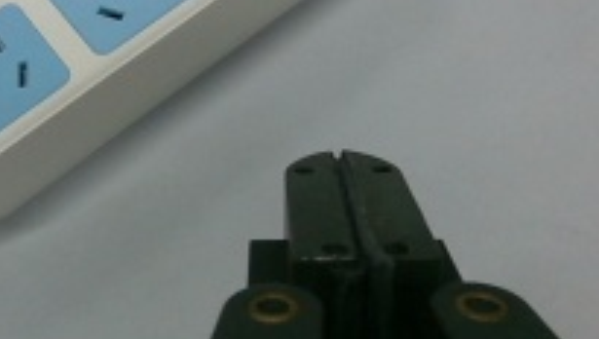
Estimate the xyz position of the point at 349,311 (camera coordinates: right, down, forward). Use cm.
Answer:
(0.6, 1.8, 8.2)

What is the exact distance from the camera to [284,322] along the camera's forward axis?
0.071 metres

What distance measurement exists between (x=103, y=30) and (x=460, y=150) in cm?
10.5

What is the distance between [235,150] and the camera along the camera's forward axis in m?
0.186

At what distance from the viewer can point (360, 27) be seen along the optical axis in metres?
0.201

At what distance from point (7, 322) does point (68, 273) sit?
0.020 m

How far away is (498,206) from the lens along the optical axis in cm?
17.6

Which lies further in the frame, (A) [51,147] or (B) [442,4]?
(B) [442,4]

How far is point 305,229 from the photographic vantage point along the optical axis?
89 millimetres

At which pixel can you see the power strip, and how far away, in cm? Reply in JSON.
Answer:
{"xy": [121, 1], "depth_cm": 17.3}

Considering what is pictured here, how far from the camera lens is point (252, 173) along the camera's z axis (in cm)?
18.3

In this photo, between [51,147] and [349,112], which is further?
[349,112]

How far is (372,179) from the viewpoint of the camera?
0.109 m

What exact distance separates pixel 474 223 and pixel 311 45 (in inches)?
2.90

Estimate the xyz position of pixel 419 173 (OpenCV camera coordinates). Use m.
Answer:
(0.034, 0.001, 0.181)

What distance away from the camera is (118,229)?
17.9cm

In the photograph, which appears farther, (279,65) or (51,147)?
(279,65)

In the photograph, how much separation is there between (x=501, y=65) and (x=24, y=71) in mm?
137
